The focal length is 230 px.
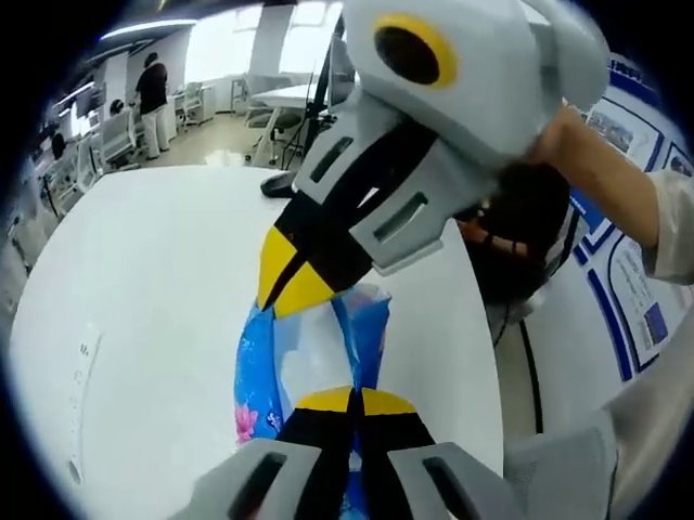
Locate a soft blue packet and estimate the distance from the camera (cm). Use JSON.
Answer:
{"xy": [260, 368], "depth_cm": 11.6}

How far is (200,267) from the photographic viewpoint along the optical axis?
0.262 m

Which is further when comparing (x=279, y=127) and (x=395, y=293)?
(x=279, y=127)

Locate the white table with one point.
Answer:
(152,293)

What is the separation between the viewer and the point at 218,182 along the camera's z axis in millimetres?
386

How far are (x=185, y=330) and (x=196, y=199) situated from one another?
27.8 cm

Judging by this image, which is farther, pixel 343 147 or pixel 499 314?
pixel 499 314

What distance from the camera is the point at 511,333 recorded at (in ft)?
4.285

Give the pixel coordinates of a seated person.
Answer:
(521, 238)

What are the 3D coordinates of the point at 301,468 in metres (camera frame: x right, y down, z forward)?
(-0.015, 0.051, 0.045)

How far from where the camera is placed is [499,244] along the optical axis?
71.6 cm

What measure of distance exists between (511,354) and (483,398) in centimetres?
131.4

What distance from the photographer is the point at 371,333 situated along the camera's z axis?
128 millimetres

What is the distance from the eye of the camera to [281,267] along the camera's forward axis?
0.105 metres

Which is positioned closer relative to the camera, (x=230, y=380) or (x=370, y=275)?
(x=230, y=380)

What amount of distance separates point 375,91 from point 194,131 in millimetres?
4029

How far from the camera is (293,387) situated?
11.7cm

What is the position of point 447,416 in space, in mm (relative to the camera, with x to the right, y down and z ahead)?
(105, 158, 220)

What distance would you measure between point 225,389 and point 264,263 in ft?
0.546

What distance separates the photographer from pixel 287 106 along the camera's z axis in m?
1.268
